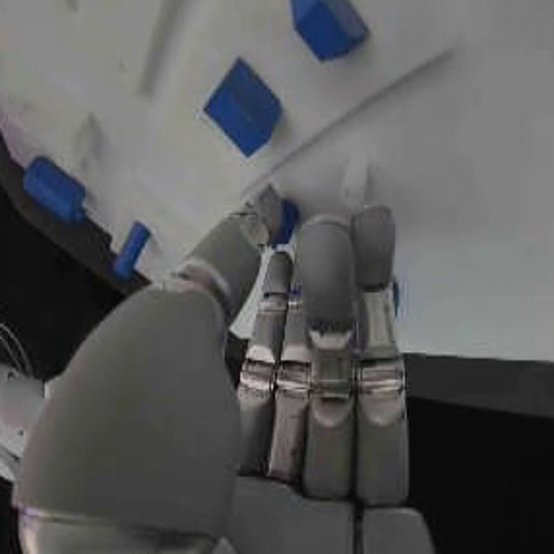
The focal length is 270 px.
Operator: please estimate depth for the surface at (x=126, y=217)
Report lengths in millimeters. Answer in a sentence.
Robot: From the lens, the surface at (x=126, y=217) is about 206 mm away.
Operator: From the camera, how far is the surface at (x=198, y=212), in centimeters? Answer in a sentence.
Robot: Looking through the camera, the surface at (x=198, y=212) is about 17.2 cm away.
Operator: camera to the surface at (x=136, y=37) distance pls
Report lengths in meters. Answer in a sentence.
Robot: The distance from the camera to the surface at (x=136, y=37) is 0.079 m.
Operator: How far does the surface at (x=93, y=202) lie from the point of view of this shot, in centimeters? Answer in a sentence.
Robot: The surface at (x=93, y=202) is at a depth of 22.4 cm.
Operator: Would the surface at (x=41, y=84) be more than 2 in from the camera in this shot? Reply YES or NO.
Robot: YES
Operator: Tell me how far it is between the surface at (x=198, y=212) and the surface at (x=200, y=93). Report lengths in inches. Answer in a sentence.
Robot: The Euclidean distance from the surface at (x=198, y=212) to the surface at (x=200, y=93) measures 3.2 in.
